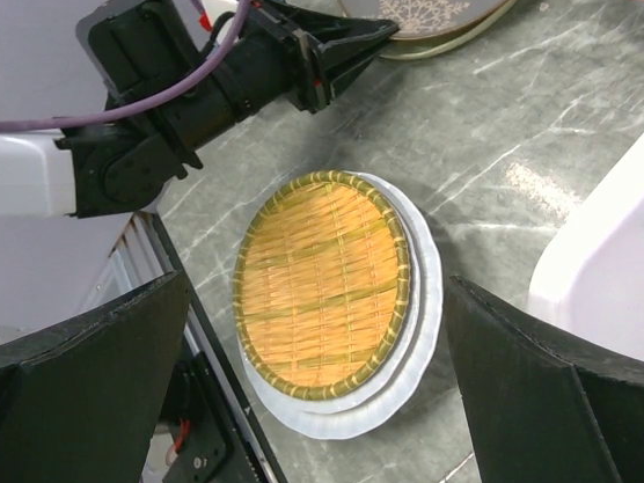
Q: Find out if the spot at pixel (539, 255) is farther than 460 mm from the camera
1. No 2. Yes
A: 1. No
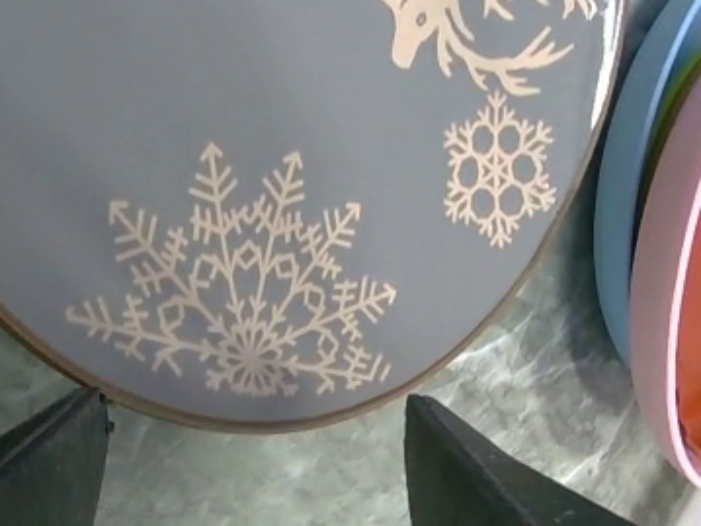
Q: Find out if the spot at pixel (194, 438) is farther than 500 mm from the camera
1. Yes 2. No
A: 2. No
